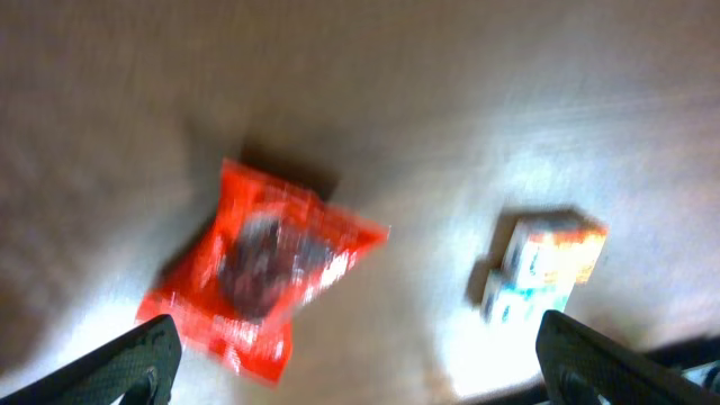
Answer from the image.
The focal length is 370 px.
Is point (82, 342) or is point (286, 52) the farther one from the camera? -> point (82, 342)
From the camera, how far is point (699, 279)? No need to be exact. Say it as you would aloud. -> forty centimetres
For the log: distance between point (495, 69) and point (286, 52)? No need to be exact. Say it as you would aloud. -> fourteen centimetres
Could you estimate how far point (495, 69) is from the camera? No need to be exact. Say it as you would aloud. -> twenty-four centimetres
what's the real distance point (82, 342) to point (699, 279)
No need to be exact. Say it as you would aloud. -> sixty-one centimetres
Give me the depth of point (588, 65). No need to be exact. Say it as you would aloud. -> twenty-five centimetres
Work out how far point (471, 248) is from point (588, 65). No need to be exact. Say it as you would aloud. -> sixteen centimetres
